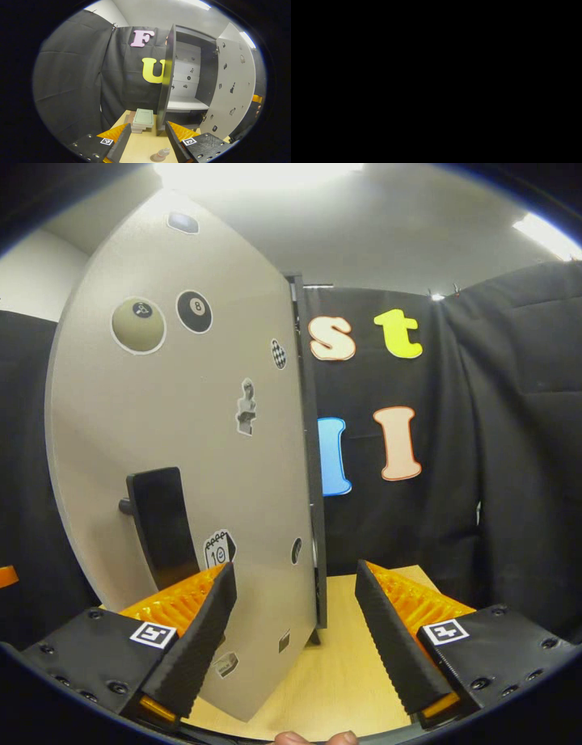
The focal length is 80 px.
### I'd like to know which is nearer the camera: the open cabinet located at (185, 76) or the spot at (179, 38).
The spot at (179, 38)

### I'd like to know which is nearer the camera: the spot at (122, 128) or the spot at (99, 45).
The spot at (122, 128)

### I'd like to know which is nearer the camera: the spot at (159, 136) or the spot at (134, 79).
The spot at (159, 136)

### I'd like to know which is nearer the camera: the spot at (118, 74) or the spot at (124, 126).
The spot at (124, 126)

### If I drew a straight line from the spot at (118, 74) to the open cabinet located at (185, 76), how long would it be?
71.2cm

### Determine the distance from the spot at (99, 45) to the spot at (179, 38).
87.8cm

